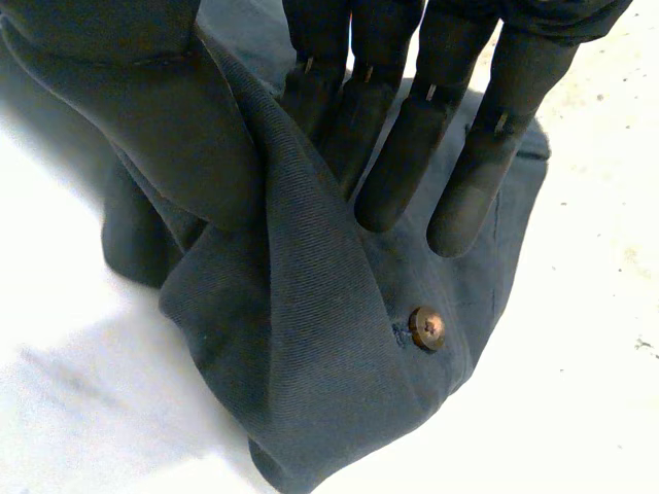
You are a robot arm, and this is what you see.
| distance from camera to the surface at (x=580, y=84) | 18.6 in |
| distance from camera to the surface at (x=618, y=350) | 18.2 in |
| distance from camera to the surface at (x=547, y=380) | 19.6 in |
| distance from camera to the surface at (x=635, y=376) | 17.9 in |
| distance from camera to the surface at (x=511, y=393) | 20.2 in |
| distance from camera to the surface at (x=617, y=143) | 17.9 in |
